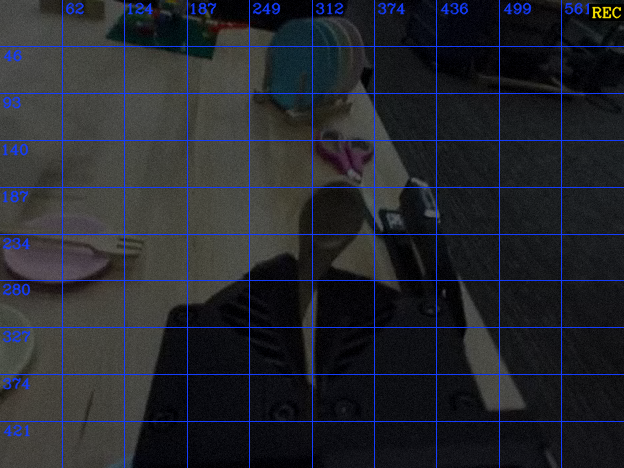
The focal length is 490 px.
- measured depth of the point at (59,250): 386 millimetres
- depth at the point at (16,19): 707 millimetres
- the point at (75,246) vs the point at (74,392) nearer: The point at (74,392)
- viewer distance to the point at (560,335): 1727 millimetres
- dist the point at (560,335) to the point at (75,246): 1740 millimetres
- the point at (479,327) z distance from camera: 436 millimetres
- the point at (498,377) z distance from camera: 398 millimetres
